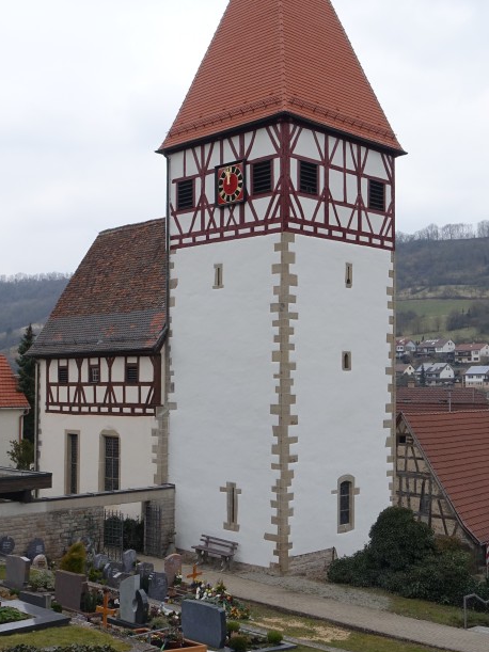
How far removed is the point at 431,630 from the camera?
696 inches

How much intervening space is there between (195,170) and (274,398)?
756 centimetres

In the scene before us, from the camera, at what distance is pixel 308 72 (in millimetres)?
24014

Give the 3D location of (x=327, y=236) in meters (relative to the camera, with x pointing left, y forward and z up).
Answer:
(-2.34, 23.21, 2.52)

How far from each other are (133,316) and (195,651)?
582 inches

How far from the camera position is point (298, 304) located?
22.2 meters

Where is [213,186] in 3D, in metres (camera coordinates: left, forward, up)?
(0.90, 24.33, 4.08)

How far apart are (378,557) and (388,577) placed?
0.81m

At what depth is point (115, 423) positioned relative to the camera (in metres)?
26.8

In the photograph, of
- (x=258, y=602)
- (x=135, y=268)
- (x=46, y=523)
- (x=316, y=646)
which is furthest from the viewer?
(x=135, y=268)

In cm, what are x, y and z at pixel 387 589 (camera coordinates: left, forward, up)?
(-377, 2158, -698)

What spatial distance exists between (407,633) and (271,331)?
8554mm

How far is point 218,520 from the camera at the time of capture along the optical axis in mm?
23436

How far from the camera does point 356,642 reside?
16.0 m

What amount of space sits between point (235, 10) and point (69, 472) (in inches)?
642

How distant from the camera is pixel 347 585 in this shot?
21963mm

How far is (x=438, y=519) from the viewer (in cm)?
2413

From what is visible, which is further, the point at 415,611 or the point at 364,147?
the point at 364,147

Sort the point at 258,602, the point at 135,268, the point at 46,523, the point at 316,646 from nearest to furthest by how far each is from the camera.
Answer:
the point at 316,646, the point at 258,602, the point at 46,523, the point at 135,268

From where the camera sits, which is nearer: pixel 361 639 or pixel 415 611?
pixel 361 639

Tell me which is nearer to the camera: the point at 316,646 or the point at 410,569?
the point at 316,646

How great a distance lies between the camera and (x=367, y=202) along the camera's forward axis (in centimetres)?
2464

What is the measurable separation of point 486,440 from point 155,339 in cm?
1173
